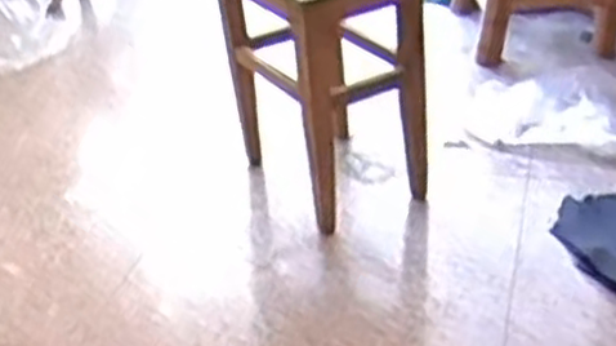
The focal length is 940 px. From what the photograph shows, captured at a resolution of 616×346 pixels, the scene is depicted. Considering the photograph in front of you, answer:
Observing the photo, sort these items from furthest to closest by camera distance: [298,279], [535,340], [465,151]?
[465,151], [298,279], [535,340]

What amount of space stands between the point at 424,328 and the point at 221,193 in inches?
21.76

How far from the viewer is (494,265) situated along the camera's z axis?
4.788 feet

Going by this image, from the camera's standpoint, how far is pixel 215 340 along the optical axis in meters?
1.353

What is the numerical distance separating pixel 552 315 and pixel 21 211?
929mm

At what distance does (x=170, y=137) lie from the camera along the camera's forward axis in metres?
1.786

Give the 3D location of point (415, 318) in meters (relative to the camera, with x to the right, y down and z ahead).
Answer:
(0.155, 0.209, 1.353)

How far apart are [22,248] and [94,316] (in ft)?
0.828

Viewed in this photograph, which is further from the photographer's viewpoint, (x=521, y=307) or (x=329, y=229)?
(x=329, y=229)

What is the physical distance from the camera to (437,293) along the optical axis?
140.1 cm

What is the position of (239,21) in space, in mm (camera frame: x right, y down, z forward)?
(-117, -256, 1617)

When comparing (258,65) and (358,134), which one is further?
(358,134)

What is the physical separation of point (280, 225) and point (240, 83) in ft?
0.868

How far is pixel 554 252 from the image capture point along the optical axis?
1.473m

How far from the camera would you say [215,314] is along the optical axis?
4.588 ft

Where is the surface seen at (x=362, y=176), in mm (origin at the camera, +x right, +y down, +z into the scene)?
(98, 6, 1694)

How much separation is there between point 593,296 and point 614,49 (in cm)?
88.3

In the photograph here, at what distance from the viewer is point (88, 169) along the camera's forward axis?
181.3 cm

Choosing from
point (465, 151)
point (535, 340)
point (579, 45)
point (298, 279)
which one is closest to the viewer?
point (535, 340)

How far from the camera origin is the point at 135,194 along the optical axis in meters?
1.769

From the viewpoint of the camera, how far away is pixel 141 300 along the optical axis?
141.9cm

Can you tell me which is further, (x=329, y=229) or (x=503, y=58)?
(x=503, y=58)

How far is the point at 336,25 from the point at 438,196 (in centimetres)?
34.2
